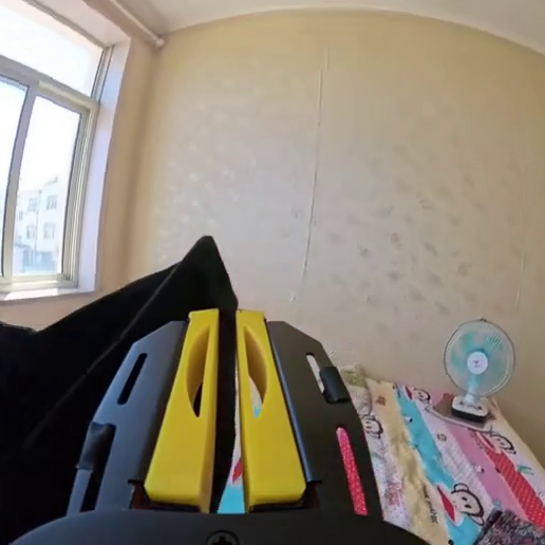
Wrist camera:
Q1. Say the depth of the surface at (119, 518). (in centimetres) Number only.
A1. 4

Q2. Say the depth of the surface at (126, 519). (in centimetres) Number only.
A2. 4

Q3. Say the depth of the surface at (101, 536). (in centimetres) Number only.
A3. 3

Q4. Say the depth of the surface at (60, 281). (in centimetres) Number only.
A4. 187

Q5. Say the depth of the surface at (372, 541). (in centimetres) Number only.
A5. 4

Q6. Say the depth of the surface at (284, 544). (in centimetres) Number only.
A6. 4

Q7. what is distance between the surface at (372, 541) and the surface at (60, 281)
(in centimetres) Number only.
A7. 244

